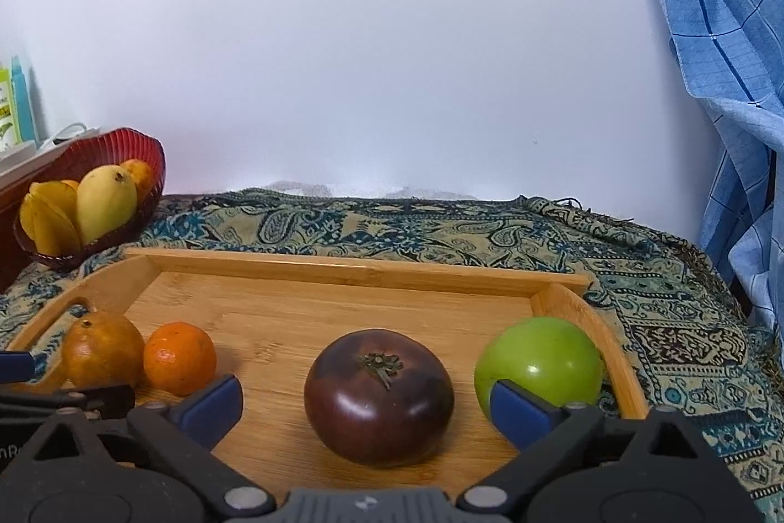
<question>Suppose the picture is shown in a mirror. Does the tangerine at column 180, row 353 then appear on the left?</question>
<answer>No.</answer>
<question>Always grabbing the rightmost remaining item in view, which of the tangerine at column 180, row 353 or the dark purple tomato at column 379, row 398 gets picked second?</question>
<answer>The tangerine.</answer>
